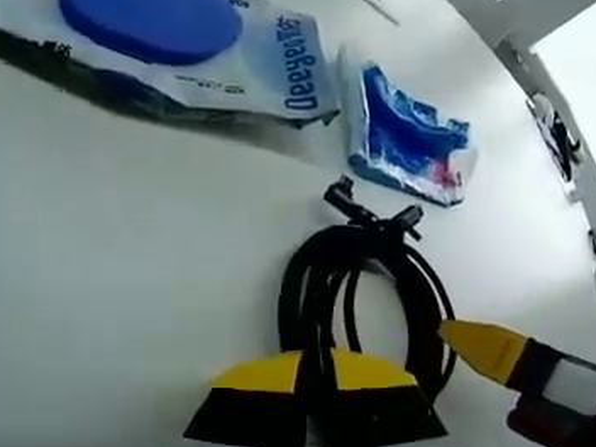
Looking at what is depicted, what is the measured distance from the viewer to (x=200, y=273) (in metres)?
0.127

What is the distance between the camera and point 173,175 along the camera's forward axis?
0.134 meters

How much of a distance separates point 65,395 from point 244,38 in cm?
18.9

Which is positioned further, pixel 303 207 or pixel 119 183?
pixel 303 207

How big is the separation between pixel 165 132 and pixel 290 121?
5.9 cm

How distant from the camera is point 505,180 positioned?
1.383ft

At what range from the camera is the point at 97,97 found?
0.401 ft

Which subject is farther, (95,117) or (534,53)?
(534,53)

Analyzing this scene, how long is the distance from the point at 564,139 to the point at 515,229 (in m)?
1.251

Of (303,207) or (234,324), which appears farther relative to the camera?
(303,207)

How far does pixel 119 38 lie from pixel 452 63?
1.728 ft

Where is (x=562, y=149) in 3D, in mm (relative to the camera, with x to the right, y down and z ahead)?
(1120, -291, 1186)

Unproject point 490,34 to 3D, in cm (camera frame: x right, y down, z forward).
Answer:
(93.1, -90.6, 137.6)

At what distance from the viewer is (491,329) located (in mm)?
147

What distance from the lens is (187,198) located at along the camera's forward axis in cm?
13.5

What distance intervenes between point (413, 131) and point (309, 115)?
112mm

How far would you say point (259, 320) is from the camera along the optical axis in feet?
0.440

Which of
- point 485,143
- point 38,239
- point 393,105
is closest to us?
point 38,239

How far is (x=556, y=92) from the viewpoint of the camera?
1.895 meters

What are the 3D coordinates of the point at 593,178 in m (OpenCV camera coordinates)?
(1.828, -0.238, 1.645)

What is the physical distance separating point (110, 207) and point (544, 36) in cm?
302.7

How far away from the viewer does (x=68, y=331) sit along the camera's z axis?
0.296 feet

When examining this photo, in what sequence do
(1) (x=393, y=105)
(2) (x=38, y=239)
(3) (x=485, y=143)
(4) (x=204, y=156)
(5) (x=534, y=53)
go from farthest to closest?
1. (5) (x=534, y=53)
2. (3) (x=485, y=143)
3. (1) (x=393, y=105)
4. (4) (x=204, y=156)
5. (2) (x=38, y=239)
